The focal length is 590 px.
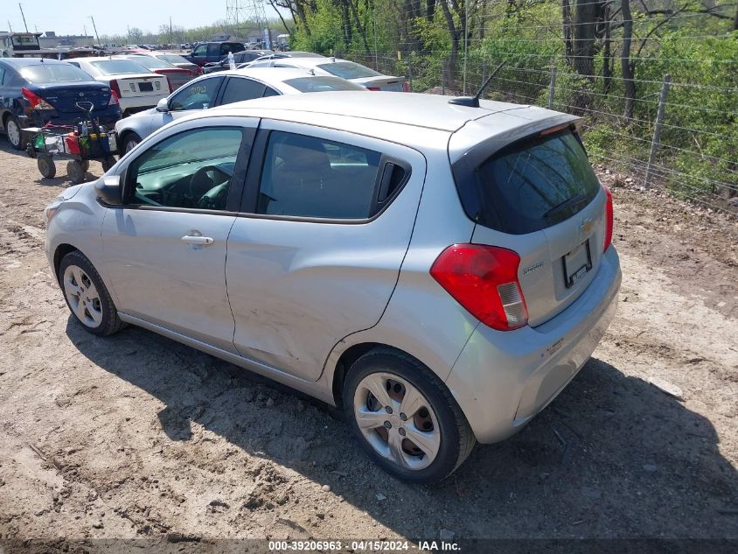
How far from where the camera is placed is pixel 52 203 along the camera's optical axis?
4604 millimetres

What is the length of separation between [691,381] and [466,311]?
218 cm

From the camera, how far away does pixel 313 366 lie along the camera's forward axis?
312 cm

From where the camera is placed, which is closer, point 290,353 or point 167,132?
point 290,353

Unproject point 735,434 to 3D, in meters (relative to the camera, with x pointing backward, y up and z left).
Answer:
(-3.32, -0.88, -2.05)

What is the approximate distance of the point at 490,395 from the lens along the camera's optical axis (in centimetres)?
255

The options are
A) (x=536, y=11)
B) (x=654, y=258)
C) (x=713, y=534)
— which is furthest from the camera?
(x=536, y=11)

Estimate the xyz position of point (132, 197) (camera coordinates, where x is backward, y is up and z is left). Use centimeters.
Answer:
(-390, 52, 155)

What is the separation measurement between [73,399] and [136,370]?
0.44m

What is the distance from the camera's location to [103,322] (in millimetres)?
4362

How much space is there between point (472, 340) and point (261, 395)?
178 cm

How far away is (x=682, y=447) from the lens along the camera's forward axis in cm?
323

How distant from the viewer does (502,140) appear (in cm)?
278

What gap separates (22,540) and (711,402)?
3825mm

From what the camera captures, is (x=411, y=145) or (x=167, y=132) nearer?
(x=411, y=145)

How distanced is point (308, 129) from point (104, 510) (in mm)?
2175

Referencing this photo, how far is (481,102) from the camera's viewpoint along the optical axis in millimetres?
3563

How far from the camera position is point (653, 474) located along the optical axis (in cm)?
304

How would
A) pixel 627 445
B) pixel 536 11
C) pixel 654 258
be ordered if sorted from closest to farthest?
pixel 627 445 < pixel 654 258 < pixel 536 11

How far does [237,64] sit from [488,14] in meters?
9.73

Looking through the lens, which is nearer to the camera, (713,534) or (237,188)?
(713,534)

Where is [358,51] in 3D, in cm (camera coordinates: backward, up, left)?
(-2316, 879, 39)

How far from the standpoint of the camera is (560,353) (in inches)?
109
